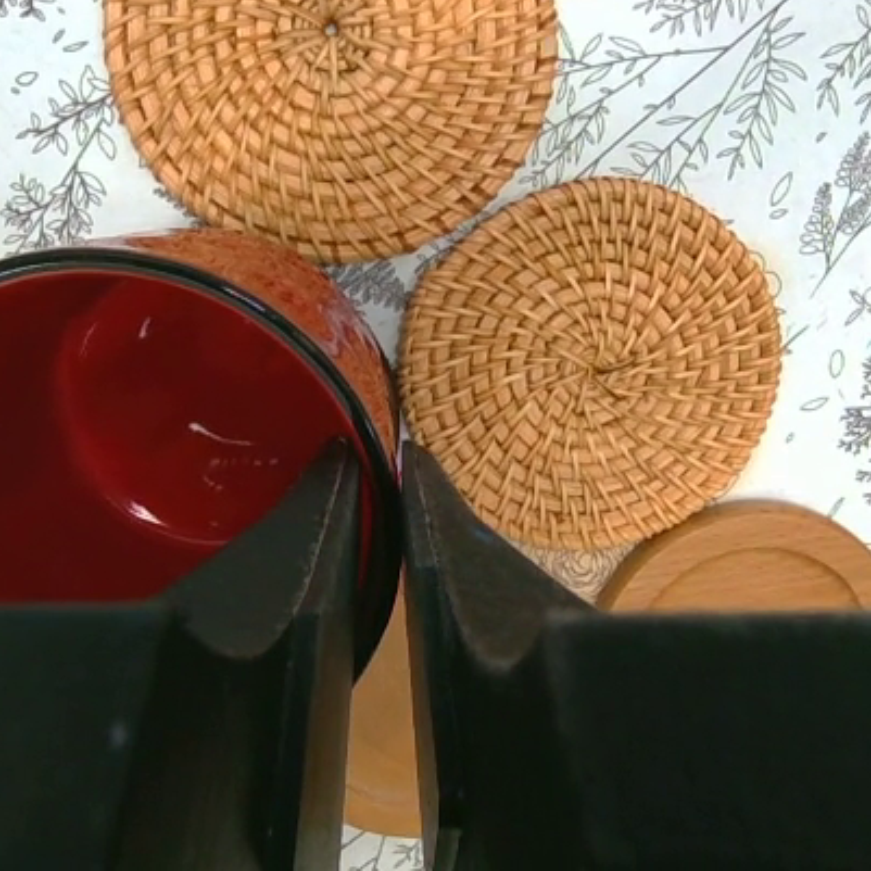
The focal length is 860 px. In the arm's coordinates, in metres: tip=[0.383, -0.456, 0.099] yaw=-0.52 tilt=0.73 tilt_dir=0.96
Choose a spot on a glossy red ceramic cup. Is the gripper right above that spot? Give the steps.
Glossy red ceramic cup: pixel (103, 415)
Spot straight below the gripper: (381, 460)
Offset right in the picture ≈ -0.059 m
Offset up in the picture ≈ -0.002 m
Picture right, in the arm's axes = (cos(yaw), sin(yaw)) = (cos(-0.52), sin(-0.52)) = (0.868, -0.497)
Picture up, in the arm's axes = (-sin(yaw), cos(yaw)) = (0.497, 0.868)
Move = offset right · picture right + offset up · picture up = -0.059 · (0.868, -0.497) + (-0.002) · (0.497, 0.868) = (-0.052, 0.028) m
Target = tip + move = (0.383, -0.456) + (-0.052, 0.028) = (0.331, -0.428) m
Distance to move = √((-0.052)² + 0.028²) = 0.059 m
Lined up (within 0.02 m)? 0.059 ≥ 0.02, so no
